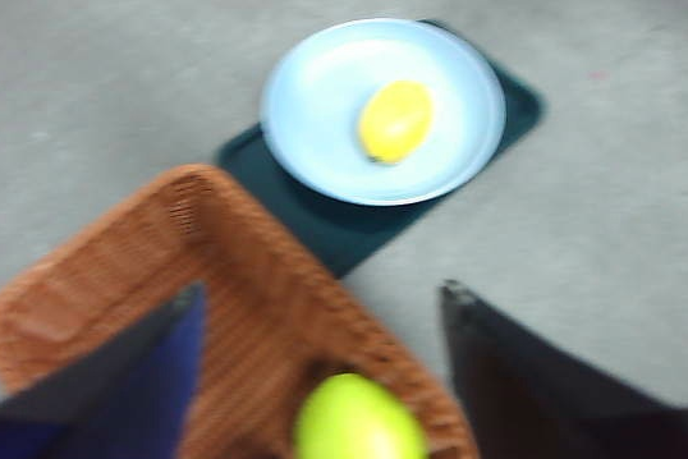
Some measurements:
The distance from the plate seen at <320, 87> to the basket seen at <285, 329> is 233 mm.
The picture puts the basket at a depth of 417 mm.
The distance between the lens and the plate is 543 mm.
The true width of the lemon seen at <397, 118> is 70 mm.
